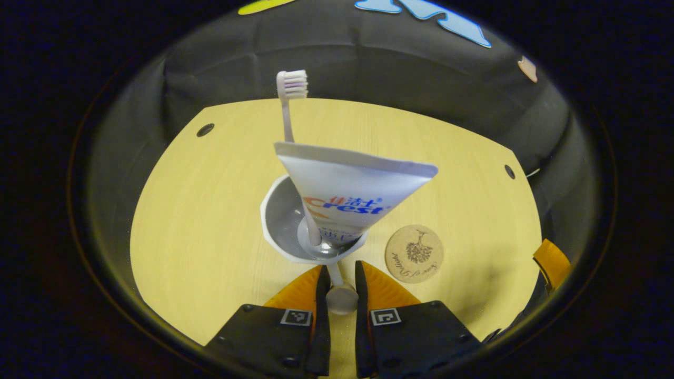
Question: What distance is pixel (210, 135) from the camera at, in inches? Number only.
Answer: 12.3

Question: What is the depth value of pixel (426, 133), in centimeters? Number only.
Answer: 34.7

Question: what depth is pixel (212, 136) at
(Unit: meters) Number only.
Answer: 0.309

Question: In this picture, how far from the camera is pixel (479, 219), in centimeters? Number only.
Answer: 23.6

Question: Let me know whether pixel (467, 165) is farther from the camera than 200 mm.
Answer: yes

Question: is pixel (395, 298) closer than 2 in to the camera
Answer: no

